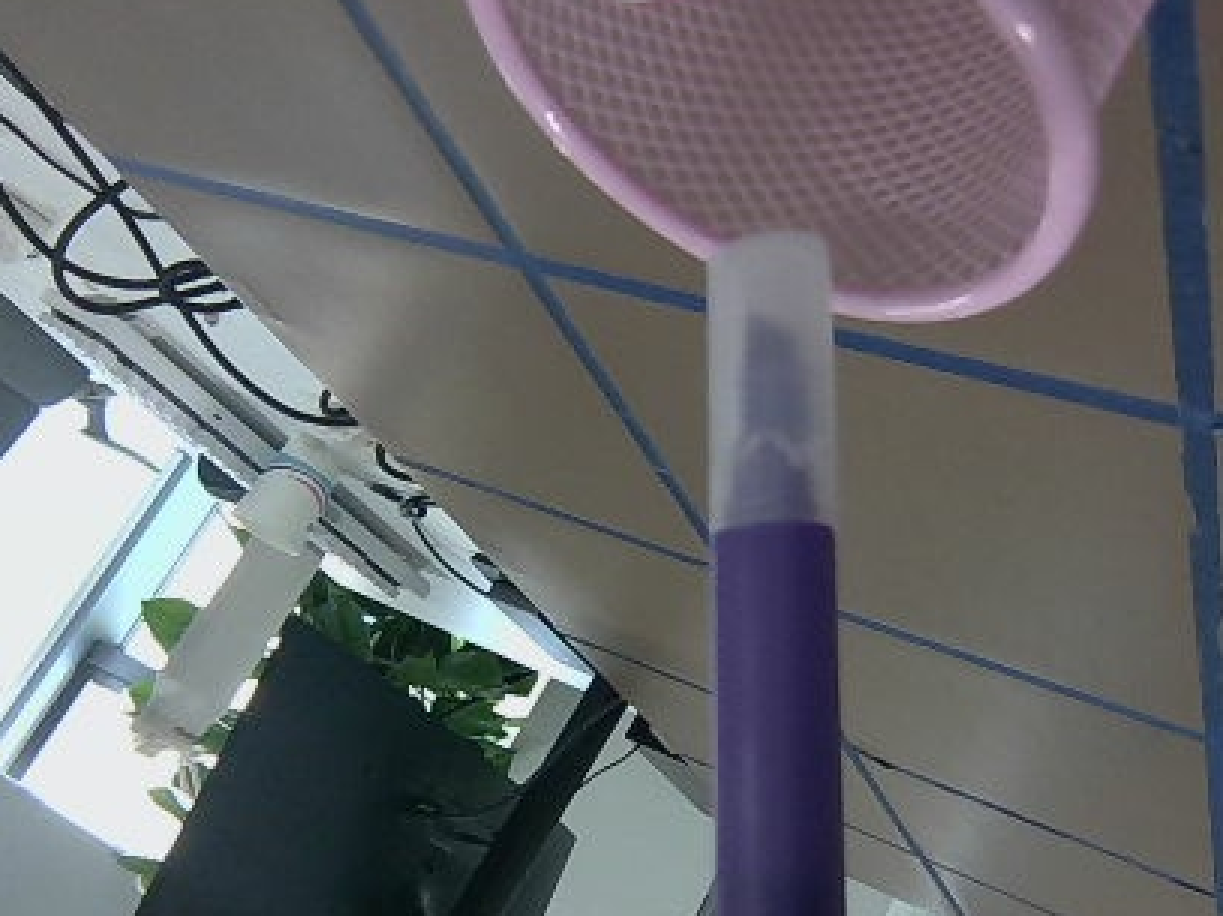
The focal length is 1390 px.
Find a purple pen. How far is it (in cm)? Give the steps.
Position in the image: (773, 382)
Endpoints: (719, 784), (840, 781)
Span in pixels = √((840 - 719)² + (784 - 781)²) = 121 px
Physical span ≈ 1.4 cm
Depth = focal length × physical span / span in pixels = 1390 × 1.4 / 121 = 16.1 cm
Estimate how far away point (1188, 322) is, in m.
0.34
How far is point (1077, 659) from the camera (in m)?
0.57
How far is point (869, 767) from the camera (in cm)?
90.9
